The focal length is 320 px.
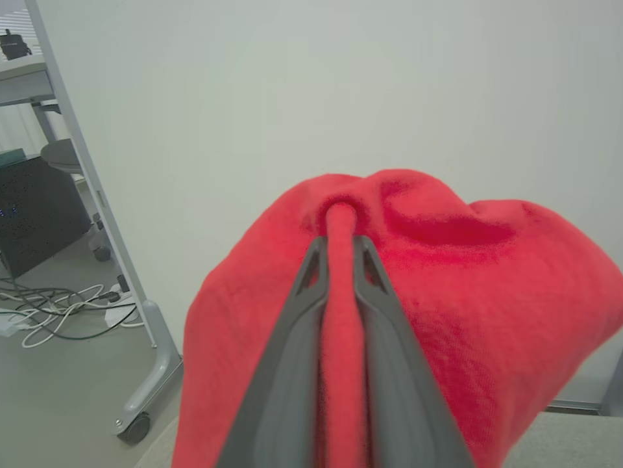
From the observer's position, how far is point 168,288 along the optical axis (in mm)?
736

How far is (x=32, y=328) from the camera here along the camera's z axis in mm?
1156

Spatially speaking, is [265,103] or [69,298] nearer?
[265,103]

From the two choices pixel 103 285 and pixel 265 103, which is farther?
pixel 103 285

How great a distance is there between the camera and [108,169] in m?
0.628

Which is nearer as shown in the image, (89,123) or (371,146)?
(371,146)

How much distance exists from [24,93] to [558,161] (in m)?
1.082

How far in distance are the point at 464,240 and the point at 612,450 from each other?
295 mm

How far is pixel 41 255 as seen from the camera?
5.056ft

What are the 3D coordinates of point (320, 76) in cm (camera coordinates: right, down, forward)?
(1.2, -21.7, 43.0)

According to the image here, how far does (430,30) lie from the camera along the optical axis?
365mm

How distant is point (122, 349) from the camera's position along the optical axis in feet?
3.269

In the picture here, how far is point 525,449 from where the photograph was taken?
25.5 centimetres

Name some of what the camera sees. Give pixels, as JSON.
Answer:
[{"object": "plain red soft-cloth garment", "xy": [487, 306]}]

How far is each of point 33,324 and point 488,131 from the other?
149.3 cm

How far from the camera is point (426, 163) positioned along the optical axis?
1.426 feet

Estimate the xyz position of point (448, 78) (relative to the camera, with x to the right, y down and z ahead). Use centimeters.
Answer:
(17.4, -19.9, 38.0)

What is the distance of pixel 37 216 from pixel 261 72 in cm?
158.3
